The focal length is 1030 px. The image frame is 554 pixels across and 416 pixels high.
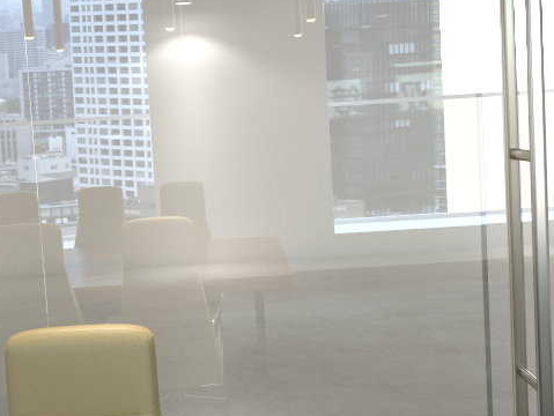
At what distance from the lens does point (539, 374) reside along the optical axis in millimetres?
4531

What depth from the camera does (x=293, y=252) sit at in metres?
4.63

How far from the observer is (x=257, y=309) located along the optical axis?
464 cm

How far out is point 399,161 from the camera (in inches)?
182

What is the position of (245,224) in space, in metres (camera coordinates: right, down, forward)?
(-0.14, 0.08, 4.61)

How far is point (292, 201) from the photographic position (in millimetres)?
4604

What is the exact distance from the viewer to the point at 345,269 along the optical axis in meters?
4.65

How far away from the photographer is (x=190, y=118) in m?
4.55

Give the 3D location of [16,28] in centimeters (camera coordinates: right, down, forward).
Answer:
(-115, -79, 448)

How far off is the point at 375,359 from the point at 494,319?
576mm

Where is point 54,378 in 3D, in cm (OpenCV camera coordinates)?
(-63, 49, 290)

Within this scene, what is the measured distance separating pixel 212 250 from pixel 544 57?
1708mm

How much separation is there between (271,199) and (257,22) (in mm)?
784

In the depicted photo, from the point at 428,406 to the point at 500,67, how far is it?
156cm

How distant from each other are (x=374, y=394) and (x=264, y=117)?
136cm

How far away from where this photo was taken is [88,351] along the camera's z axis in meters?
2.89

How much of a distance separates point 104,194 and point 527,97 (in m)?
1.89

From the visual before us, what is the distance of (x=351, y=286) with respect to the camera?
4.65 meters
